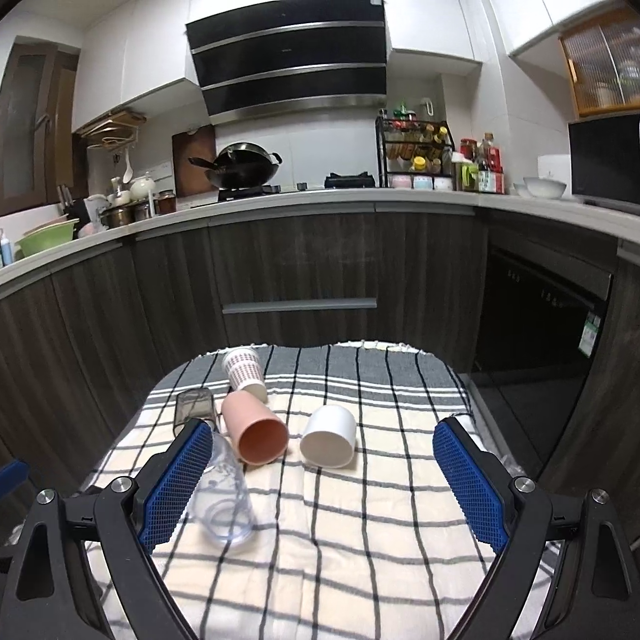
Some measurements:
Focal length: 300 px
1. More than 1.8 inches wide: is that true of the white cup at column 330, row 434?
yes
2. Say which is more distant from the camera: the pink cup at column 258, row 434 or the checked cloth at column 370, row 547.
The pink cup, it's more distant.
3. Which is at less depth: the dishwasher at column 545, row 299 or the white cup at column 330, row 434?
The closer one is the white cup.
